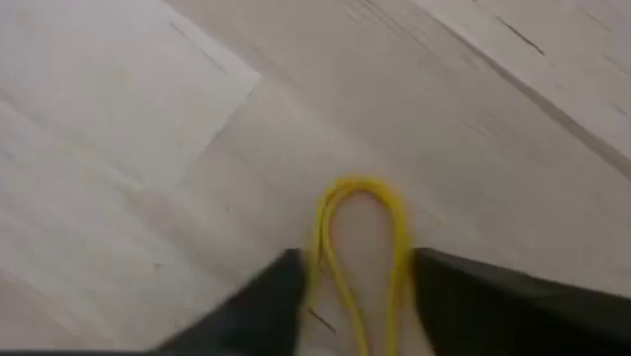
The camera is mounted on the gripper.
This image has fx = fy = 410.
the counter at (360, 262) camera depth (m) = 0.09
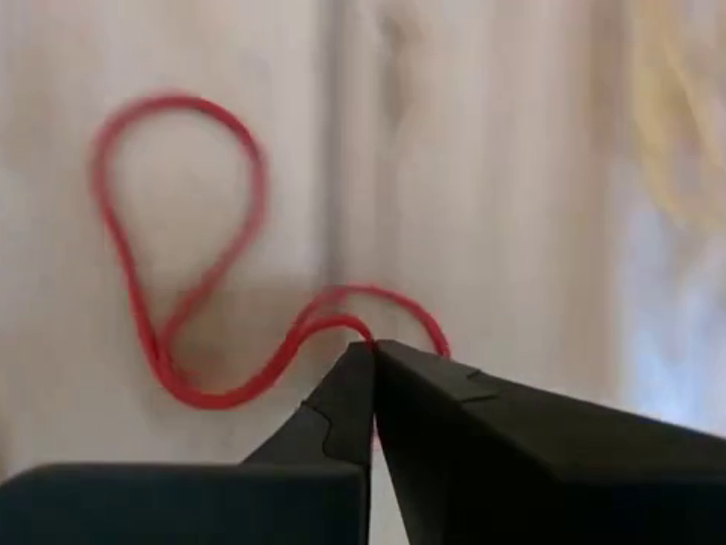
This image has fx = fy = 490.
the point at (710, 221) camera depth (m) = 0.17
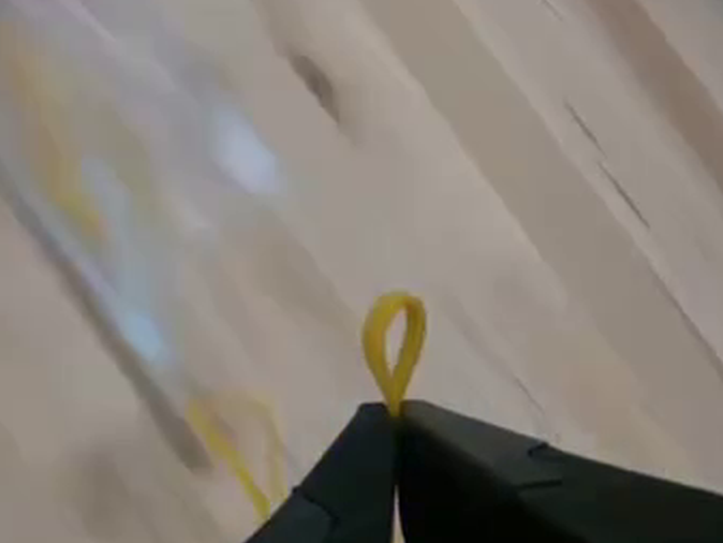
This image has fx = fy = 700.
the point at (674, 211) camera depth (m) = 0.34
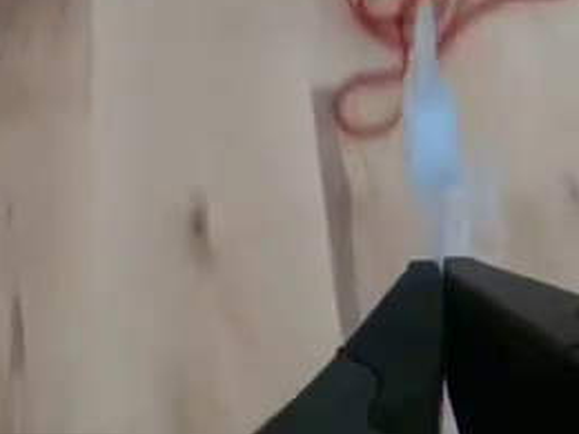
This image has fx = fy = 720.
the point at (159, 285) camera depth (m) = 0.28
